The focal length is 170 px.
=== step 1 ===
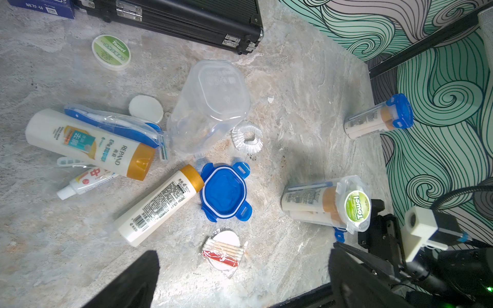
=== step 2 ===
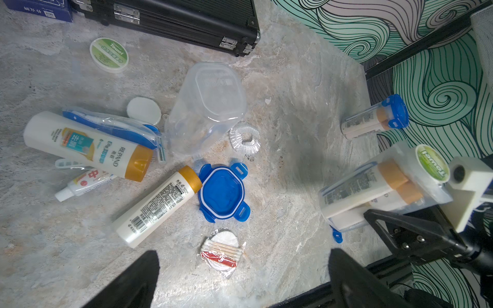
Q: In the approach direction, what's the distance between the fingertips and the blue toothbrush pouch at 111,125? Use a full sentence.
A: To be level with the blue toothbrush pouch at 111,125, the gripper must still advance 14.4cm.
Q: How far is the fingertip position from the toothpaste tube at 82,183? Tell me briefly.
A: Distance from the fingertips to the toothpaste tube at 82,183: 22.3cm.
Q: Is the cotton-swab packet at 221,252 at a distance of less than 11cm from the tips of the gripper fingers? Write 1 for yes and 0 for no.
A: 0
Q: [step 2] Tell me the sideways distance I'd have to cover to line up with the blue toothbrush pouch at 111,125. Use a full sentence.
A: The arm's lateral step to align the jaws with the blue toothbrush pouch at 111,125 is 16.1cm left.
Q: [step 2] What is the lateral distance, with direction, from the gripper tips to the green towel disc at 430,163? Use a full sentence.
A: The arm's lateral step to align the jaws with the green towel disc at 430,163 is 21.9cm right.
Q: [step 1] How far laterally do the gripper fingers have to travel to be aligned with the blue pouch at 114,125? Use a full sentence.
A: The lateral shift required before the jaws line up with the blue pouch at 114,125 is 15.6cm left.
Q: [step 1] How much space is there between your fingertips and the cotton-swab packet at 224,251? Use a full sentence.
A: Measured from the fingertips, the cotton-swab packet at 224,251 is 21.8cm away.
